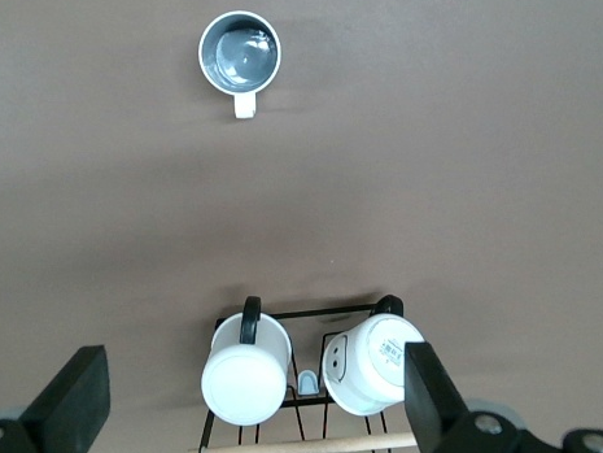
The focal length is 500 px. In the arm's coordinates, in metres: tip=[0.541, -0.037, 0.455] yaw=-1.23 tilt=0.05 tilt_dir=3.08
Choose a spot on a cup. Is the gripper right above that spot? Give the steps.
Cup: pixel (244, 374)
Going straight down, the gripper lands at: (284, 156)
Gap right in the picture ~ -0.034 m
Gap up in the picture ~ -0.163 m
Picture right, in the arm's axes = (cos(yaw), sin(yaw)) = (cos(-1.23), sin(-1.23)) = (0.334, -0.942)
Picture up, in the arm's axes = (-sin(yaw), cos(yaw)) = (0.942, 0.334)
Move = gap right * picture right + gap up * picture up = -0.034 * (0.334, -0.942) + (-0.163) * (0.942, 0.334) = (-0.165, -0.022) m
Target = tip + move = (0.541, -0.037) + (-0.165, -0.022) = (0.376, -0.059) m
Distance to move = sqrt((-0.165)**2 + (-0.022)**2) = 0.166 m
Lined up (within 0.02 m)? 0.166 >= 0.02, so no
